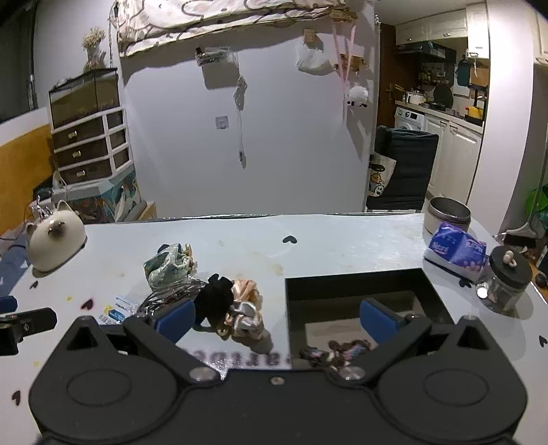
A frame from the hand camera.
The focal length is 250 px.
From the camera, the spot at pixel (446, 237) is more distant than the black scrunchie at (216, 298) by 84 millimeters.
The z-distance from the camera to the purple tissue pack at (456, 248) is 390 millimeters.
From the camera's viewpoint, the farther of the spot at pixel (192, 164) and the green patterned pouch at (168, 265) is the spot at pixel (192, 164).
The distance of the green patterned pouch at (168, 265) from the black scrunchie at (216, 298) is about 115 millimeters.
